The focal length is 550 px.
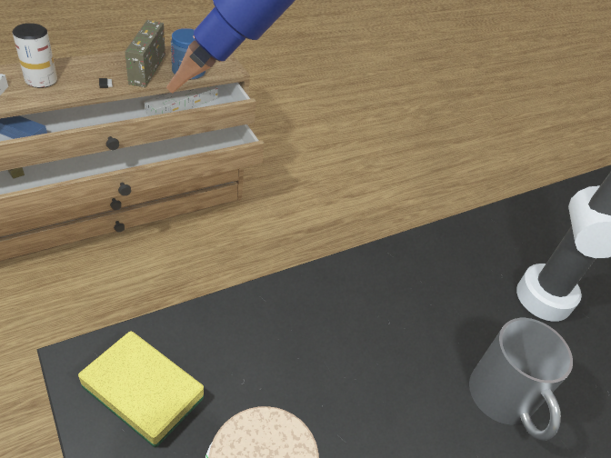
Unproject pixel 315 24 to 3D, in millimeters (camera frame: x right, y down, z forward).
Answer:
(50, -960, 2608)

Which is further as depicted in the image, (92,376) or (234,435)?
(92,376)

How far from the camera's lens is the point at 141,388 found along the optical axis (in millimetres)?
552

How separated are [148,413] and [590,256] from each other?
1.662ft

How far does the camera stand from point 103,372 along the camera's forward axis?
1.833 feet

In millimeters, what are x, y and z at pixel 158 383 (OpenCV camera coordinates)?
(-145, 153, 558)

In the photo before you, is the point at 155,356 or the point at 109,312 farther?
the point at 109,312

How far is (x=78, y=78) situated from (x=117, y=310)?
0.556 meters

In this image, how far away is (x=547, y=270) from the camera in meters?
0.687

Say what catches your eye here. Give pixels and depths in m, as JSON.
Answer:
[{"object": "mug", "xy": [513, 386], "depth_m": 0.555}, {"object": "sponge", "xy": [142, 387], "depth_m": 0.552}]

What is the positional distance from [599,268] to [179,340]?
0.596 meters

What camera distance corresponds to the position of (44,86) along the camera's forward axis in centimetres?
125.2

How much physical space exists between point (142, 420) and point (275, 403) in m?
0.133

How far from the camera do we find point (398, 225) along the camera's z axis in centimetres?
172.7

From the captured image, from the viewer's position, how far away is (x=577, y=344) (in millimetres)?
688

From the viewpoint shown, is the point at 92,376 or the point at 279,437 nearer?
the point at 279,437

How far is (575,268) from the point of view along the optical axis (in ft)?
2.147

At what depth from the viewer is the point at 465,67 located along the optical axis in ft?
8.272
